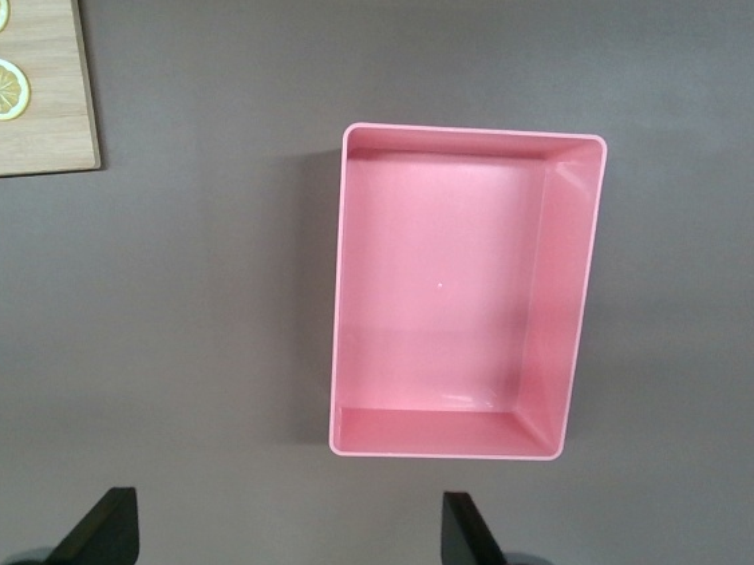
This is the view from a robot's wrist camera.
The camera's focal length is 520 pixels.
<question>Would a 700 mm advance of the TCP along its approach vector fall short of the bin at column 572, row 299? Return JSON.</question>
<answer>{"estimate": false}</answer>
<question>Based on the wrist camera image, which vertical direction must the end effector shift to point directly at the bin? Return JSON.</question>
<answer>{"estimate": "up"}</answer>
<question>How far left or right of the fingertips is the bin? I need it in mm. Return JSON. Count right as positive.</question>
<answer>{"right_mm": 252}</answer>
